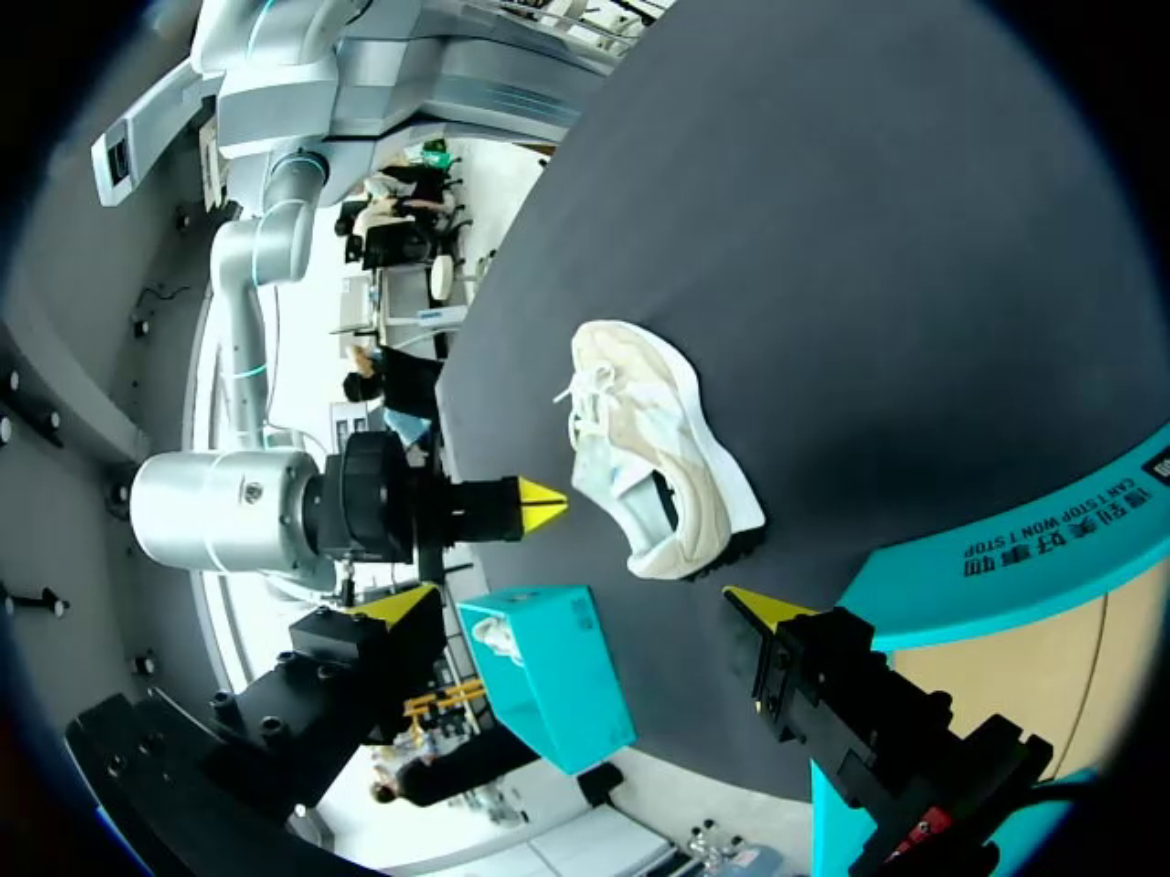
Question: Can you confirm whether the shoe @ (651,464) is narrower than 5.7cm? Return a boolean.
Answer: false

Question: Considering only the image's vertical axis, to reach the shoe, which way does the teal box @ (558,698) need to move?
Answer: up

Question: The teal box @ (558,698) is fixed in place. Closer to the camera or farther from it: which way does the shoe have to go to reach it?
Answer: farther

